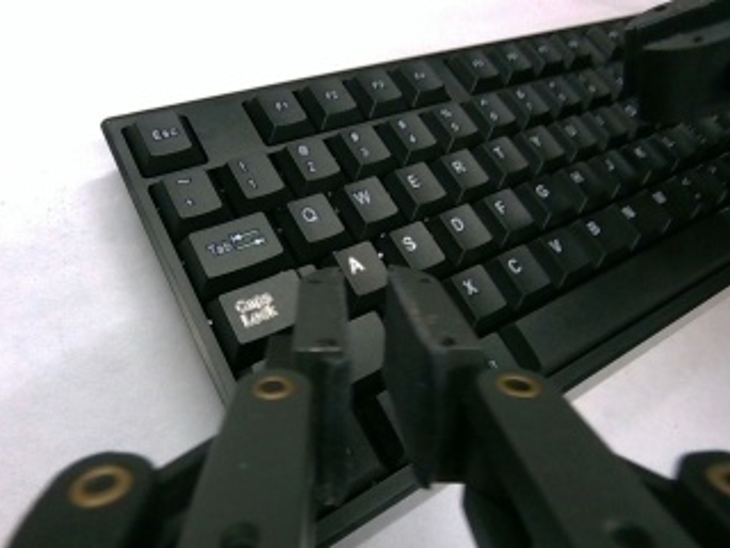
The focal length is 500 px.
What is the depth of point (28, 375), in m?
0.12
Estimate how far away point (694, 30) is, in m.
0.15
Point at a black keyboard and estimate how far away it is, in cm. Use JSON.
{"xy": [471, 165], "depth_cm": 15.8}
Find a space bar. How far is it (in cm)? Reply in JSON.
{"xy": [553, 334], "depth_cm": 13.7}
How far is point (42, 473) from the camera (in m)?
0.11
